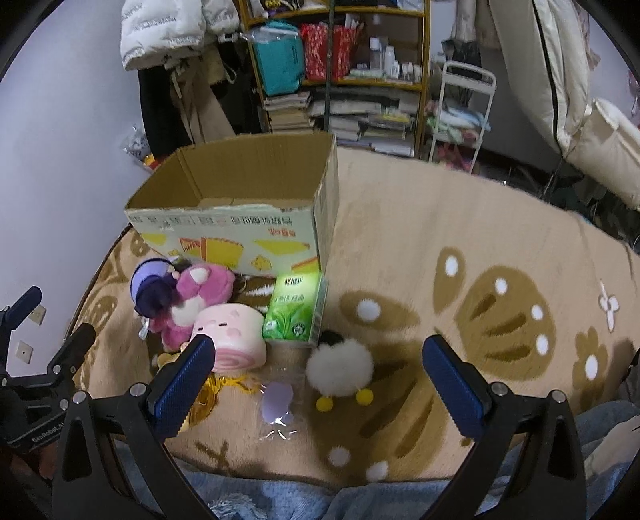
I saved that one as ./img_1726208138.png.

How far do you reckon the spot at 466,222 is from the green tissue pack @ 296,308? 11.0 inches.
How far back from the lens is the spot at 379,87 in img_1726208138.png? 31.9 inches.
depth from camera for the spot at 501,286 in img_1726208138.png 10.2 inches.
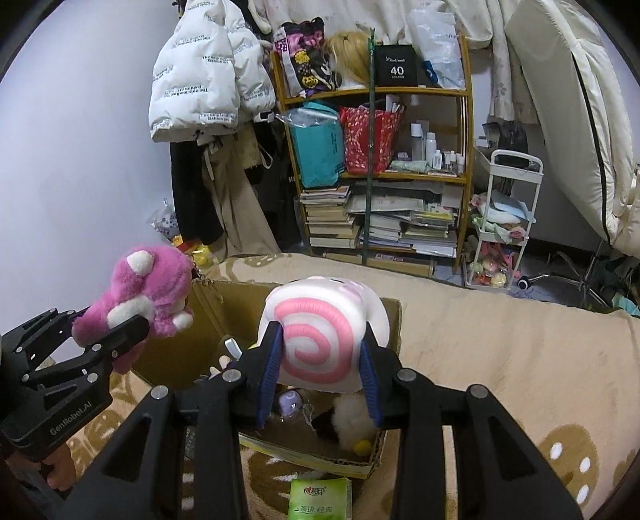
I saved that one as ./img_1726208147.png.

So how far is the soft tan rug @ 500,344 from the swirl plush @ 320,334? 11.8 inches.
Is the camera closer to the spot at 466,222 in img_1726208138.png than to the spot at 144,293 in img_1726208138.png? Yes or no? No.
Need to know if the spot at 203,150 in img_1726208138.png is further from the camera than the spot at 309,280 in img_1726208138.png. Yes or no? Yes.
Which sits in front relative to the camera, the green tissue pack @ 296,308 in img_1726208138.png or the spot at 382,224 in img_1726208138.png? The green tissue pack @ 296,308 in img_1726208138.png.
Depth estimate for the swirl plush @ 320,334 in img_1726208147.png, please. 4.3 inches.
